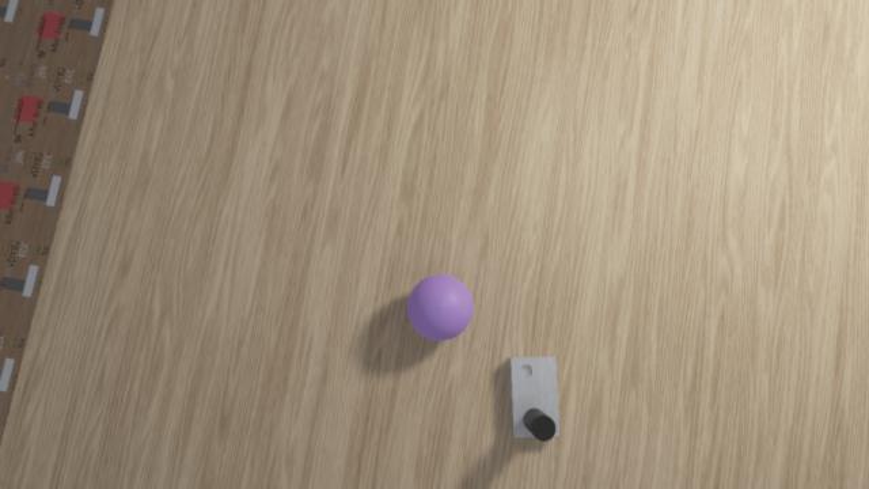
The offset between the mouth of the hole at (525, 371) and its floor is 0.4 cm.
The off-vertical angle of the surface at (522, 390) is 90 deg.
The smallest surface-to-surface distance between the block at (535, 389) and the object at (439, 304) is 5.6 cm.
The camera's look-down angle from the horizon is 82 deg.
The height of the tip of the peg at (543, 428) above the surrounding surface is 5.0 cm.
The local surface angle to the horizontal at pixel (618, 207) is 0 deg.
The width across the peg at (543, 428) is 2.3 cm.
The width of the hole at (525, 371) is 1.3 cm.
